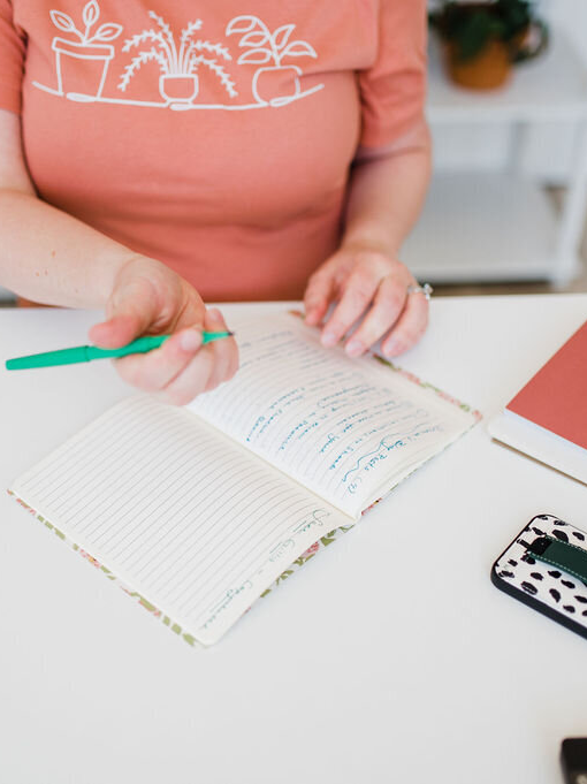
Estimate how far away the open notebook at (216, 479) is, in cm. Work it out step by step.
Opposite edges: (11, 494), (476, 415)
Physical span ≈ 36.7 cm
Apparent span = √((476 − 11)² + (494 − 415)²) = 472 px
Focal length ≈ 900 px
Depth = focal length × physical span / apparent span = 900 × 36.7 / 472 = 70.0 cm
